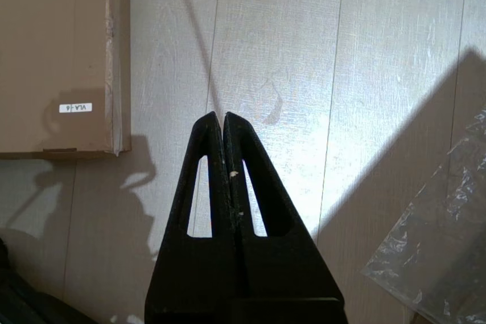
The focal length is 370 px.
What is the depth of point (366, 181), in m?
0.620
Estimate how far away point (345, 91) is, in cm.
61.6
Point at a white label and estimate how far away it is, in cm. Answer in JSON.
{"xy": [82, 107], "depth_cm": 46.3}
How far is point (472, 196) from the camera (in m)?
0.623
